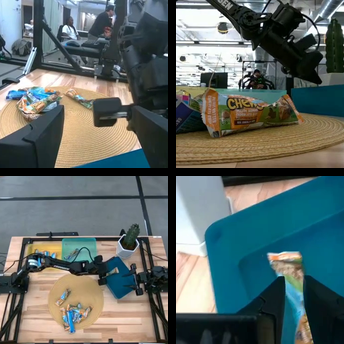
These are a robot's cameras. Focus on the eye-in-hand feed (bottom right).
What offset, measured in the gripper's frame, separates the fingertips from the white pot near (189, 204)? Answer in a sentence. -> The TCP reaches the white pot near (189, 204) after a tool-frame translation of 118 mm left, 47 mm up and 102 mm forward.
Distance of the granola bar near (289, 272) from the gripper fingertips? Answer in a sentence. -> Measured at the fingertips, my distance to the granola bar near (289, 272) is 80 mm.
